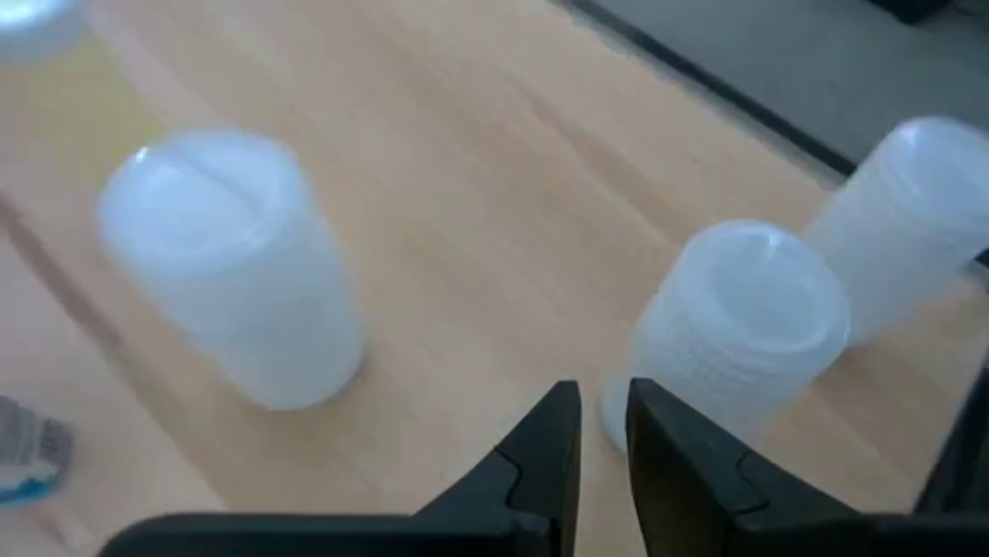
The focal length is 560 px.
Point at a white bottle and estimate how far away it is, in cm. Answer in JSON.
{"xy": [217, 237], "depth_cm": 8.7}
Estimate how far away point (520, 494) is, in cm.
6.2
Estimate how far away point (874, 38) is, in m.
1.925
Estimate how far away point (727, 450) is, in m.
0.075
